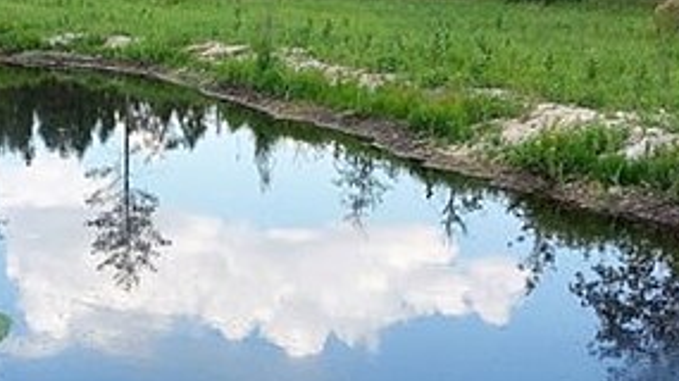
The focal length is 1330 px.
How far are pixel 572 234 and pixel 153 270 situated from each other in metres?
4.17

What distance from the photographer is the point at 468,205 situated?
14441 millimetres

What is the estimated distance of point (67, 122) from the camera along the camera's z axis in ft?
64.5

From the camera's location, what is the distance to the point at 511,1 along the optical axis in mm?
35994

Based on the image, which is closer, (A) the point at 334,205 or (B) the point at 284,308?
(B) the point at 284,308

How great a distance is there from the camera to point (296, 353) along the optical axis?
954cm

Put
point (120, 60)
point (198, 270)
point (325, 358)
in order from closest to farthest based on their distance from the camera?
point (325, 358) → point (198, 270) → point (120, 60)

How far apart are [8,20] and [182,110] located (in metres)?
8.47

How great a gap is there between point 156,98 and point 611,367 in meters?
13.4

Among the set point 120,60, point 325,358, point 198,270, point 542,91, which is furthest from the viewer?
point 120,60

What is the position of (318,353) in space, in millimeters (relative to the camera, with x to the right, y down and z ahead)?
(-153, 1174, 9537)

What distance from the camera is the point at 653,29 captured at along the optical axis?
25.5 metres

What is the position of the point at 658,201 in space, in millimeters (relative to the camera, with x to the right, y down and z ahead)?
(3278, 108, 13551)

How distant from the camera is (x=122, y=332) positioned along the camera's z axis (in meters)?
9.85

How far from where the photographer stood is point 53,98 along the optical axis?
21534mm

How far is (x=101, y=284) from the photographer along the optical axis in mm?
11232

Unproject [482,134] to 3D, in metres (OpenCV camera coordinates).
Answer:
(1.77, -0.69, 16.42)

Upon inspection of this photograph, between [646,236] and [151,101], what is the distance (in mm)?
10572

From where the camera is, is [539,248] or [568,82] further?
[568,82]

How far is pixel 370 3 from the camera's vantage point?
33.8 meters

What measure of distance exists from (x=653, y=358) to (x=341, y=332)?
2337mm

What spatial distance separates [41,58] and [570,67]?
10796 millimetres
